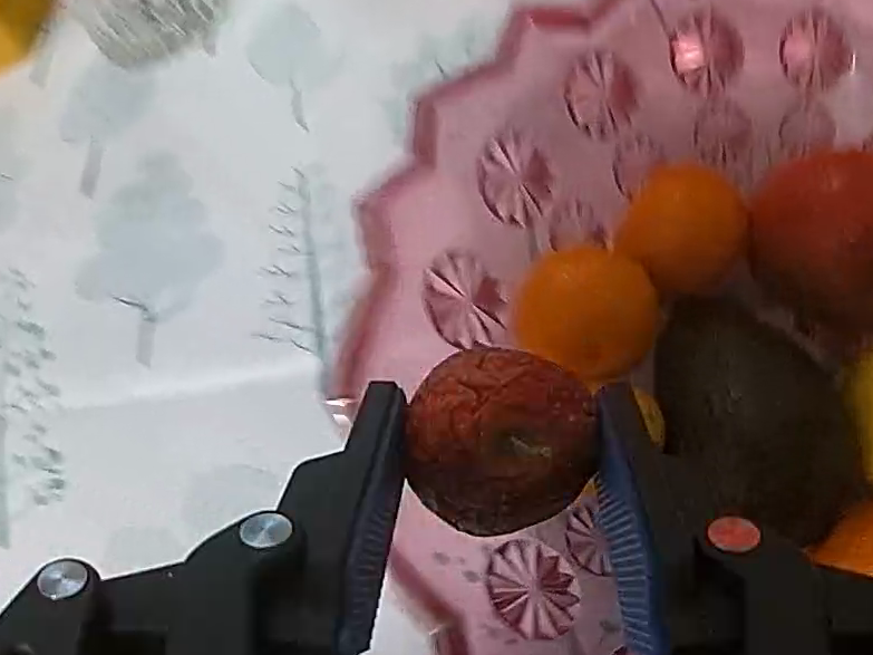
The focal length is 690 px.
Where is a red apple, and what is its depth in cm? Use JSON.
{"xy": [846, 234], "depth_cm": 17.8}
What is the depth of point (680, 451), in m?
0.172
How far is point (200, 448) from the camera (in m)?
0.230
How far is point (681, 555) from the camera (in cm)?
7.4
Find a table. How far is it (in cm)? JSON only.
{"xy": [69, 190], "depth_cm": 29.1}
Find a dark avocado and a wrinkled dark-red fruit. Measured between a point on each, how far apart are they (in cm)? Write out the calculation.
Dark avocado: pixel (749, 424), depth ≈ 16.4 cm
Wrinkled dark-red fruit: pixel (501, 441), depth ≈ 10.2 cm
Offset in the image plane ≈ 6.8 cm
Depth offset = 16.4 − 10.2 = 6.2 cm
Distance = √(offset in the image plane² + depth offset²) = √(6.8² + 6.2²) = 9.2 cm
